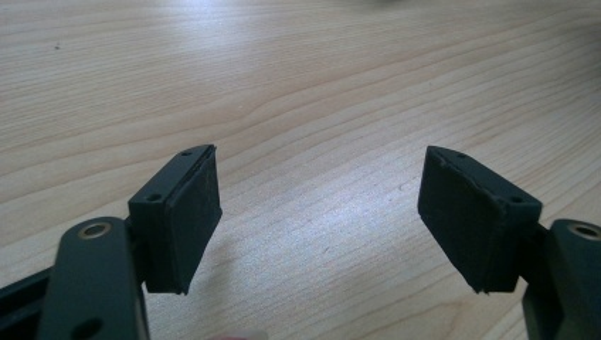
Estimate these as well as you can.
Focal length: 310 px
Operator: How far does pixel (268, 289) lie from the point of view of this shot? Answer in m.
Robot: 0.118 metres
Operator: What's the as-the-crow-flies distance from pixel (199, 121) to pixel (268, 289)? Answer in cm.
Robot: 9.0 centimetres
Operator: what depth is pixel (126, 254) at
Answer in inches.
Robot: 2.4 inches
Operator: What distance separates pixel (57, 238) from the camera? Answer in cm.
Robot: 11.9 centimetres
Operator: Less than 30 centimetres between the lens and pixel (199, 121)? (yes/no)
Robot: yes
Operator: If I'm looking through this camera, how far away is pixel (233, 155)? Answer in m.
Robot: 0.149 metres
